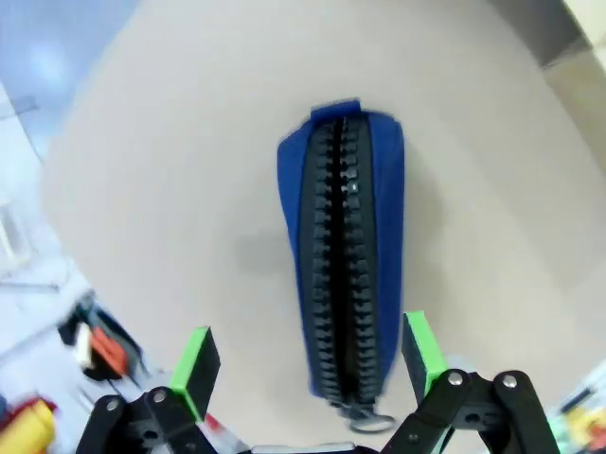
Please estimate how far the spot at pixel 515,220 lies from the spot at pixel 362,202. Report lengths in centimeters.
16.8 centimeters or so.

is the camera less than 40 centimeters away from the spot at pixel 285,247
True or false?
true

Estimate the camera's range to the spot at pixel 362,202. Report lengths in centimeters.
That's 17.4 centimeters.

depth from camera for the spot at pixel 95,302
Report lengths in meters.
Around 1.373 meters.

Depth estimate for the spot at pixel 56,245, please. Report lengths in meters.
Roughly 1.493 meters.

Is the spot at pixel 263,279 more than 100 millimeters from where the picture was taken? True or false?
true

